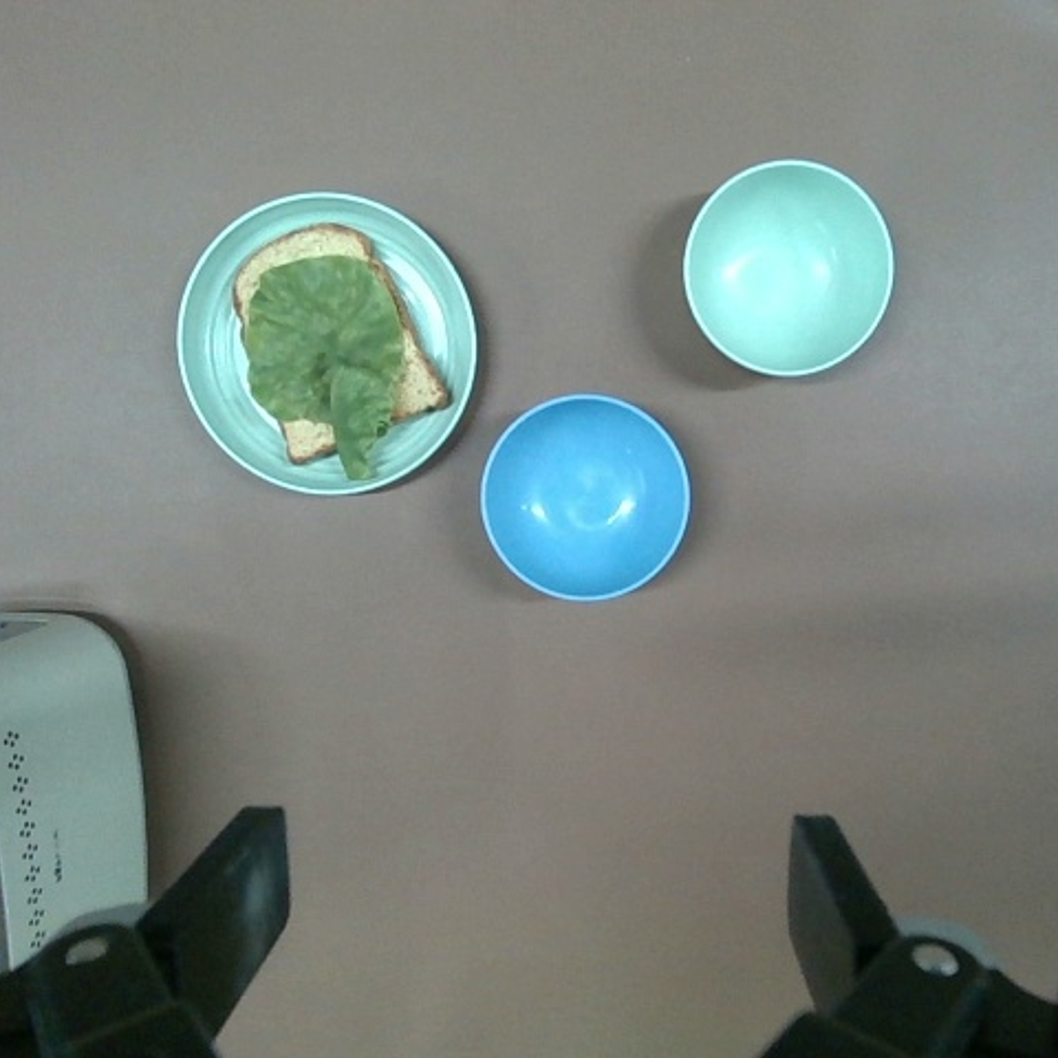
For the bowl located at (790, 254), is its width over 20 cm? Answer yes or no. -> No
What's the range from the camera to the bowl located at (790, 254)? Roughly is fine. -> By my estimate, the bowl located at (790, 254) is 59 cm from the camera.
